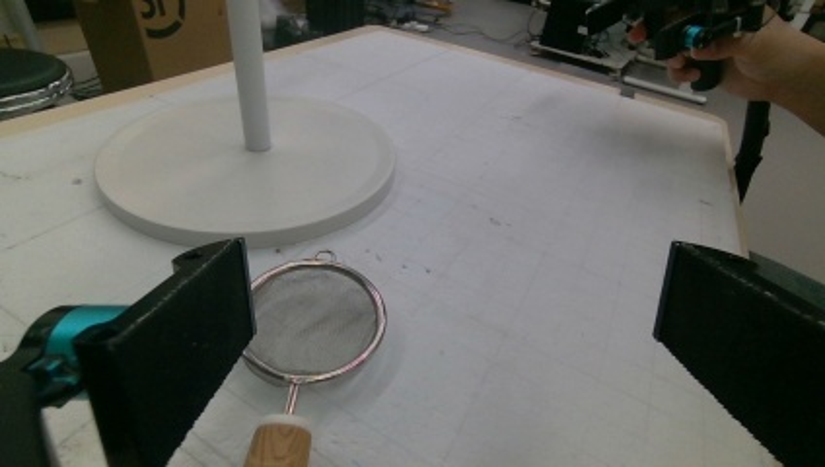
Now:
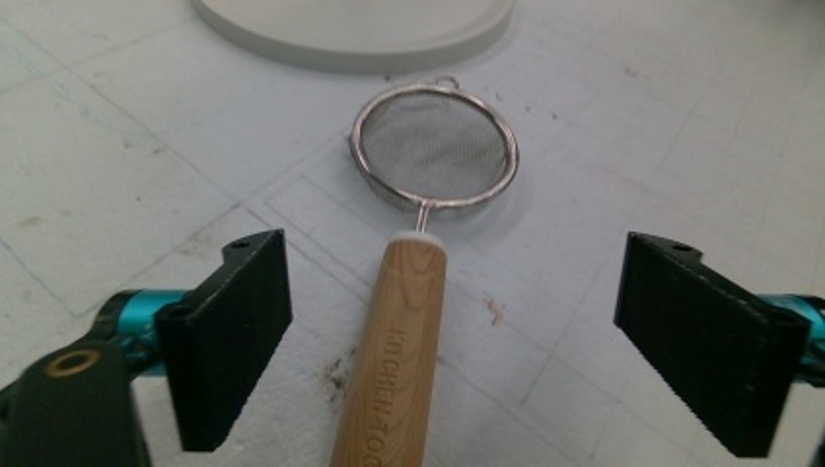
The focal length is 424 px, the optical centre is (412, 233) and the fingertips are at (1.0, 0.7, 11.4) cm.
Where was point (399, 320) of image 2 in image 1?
out of view
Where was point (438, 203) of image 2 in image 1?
[308, 378]
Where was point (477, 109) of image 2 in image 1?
[352, 278]
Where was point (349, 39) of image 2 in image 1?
[241, 219]
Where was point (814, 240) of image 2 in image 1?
[648, 362]
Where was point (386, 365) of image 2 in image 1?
out of view
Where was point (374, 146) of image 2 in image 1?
[259, 321]
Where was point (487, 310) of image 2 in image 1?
out of view
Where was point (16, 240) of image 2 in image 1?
out of view
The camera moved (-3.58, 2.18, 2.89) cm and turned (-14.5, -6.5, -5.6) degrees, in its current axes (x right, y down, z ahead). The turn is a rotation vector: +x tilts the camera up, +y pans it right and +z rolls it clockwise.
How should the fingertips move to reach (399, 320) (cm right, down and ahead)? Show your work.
Match in image 1: out of view, so can't triangulate
Depth by eye: about 12.5 cm
Right of the camera = (x - centre x) * depth / focal length = (399 - 412) * 12.5 / 424 = -0.4 cm
Down from the camera = (y - centre y) * depth / focal length = (320 - 233) * 12.5 / 424 = 2.6 cm
Offset = (right, down, depth) - fingertips = (-0.4, 2.6, 12.5) - (1.0, 0.7, 11.4) = (-1.4, 1.9, 1.1) cm
Would the fingertips close on that exact spot? no
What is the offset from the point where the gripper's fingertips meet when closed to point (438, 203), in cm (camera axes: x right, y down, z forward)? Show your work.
Match in image 1: (308, 378)
Lens distortion: small
Corrected for the turn = (308, 378) rotated by (14.5, 6.5, 5.6) degrees = (354, 256)
Shift in x = 354 - 438 = -84 px
Pixels from centre = 354 - 412 = -58 px
Depth = (focal length * move right - pixels from centre * move ahead) / shift = (424 * (-3.58) - (-58) * 2.89) / (-84) = (-1517.92 - (-167.62)) / (-84) = -1350.3 / (-84) = 16.1 cm
Right of the camera = (x - centre x) * depth / focal length = (438 - 412) * 16.1 / 424 = 1.0 cm
Down from the camera = (y - centre y) * depth / focal length = (203 - 233) * 16.1 / 424 = -1.1 cm
Offset = (right, down, depth) - fingertips = (1.0, -1.1, 16.1) - (1.0, 0.7, 11.4) = (0.0, -1.8, 4.7) cm
Would the fingertips close on that exact spot? no
